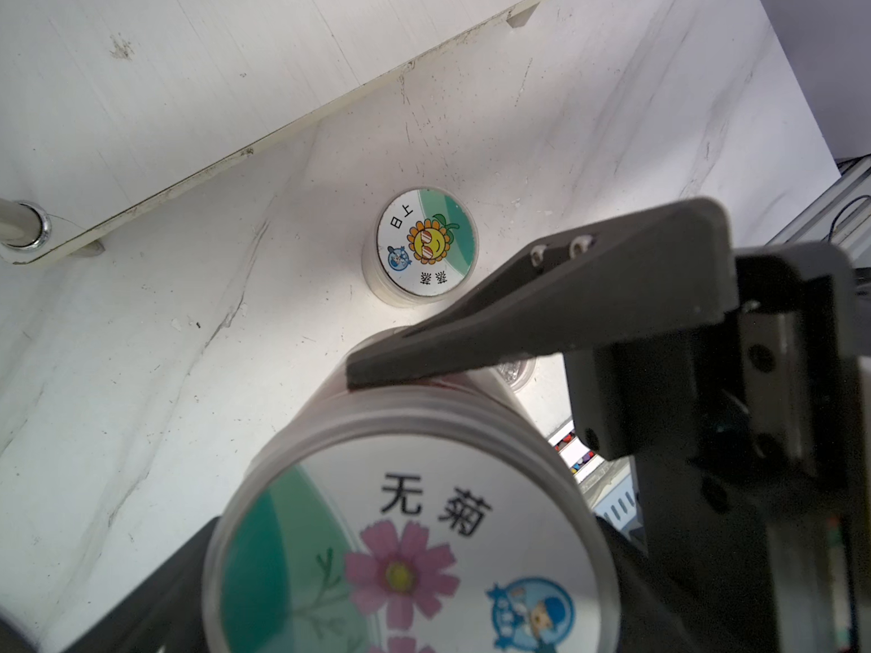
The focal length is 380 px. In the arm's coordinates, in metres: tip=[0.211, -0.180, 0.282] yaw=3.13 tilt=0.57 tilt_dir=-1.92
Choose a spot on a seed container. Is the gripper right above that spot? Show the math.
Seed container: pixel (405, 546)
Spot straight below the gripper: (410, 538)
Offset right in the picture ~ -0.006 m
Offset up in the picture ~ 0.011 m (measured parallel to the ground, though from here the point appears below the landing spot)
Picture right, in the arm's axes = (cos(yaw), sin(yaw)) = (cos(3.13), sin(3.13)) = (-1.000, 0.012)
Picture up, in the arm's axes = (-sin(yaw), cos(yaw)) = (-0.012, -1.000)
Move = offset right * picture right + offset up * picture up = -0.006 * (-1.000, 0.012) + 0.011 * (-0.012, -1.000) = (0.006, -0.011) m
Goal = tip + move = (0.211, -0.180) + (0.006, -0.011) = (0.217, -0.191) m
Distance to move = sqrt(0.006**2 + (-0.011)**2) = 0.013 m
Lined up (within 0.02 m)? 0.013 < 0.02, so yes
